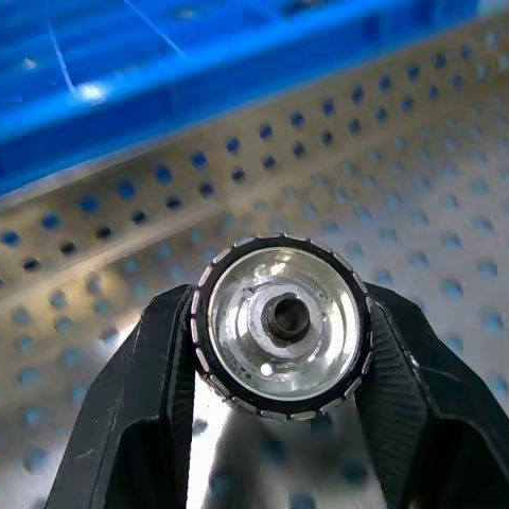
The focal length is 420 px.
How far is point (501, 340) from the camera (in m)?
0.119
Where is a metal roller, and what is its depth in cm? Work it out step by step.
Location: (280, 323)
Edge pixels: (281, 234), (281, 418)
Size in the image = 418 − 234 = 184 px
Physical size ≈ 3.7 cm
Depth = focal length × physical size ÷ size in the image = 420 × 3.7 ÷ 184 = 8.4 cm
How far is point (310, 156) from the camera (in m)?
0.178
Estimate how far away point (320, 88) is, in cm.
16.4
